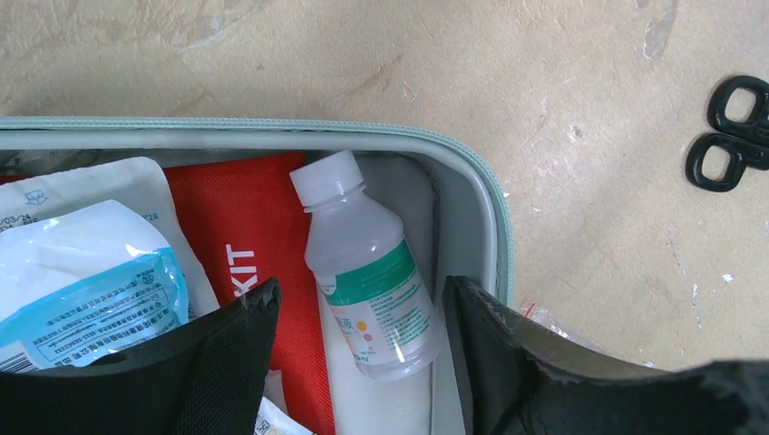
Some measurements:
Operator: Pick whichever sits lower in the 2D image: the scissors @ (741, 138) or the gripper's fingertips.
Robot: the gripper's fingertips
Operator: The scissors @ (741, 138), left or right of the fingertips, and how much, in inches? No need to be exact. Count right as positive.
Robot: 8
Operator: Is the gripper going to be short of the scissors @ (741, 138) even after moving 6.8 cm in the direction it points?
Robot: yes
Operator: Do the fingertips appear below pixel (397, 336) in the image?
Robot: no
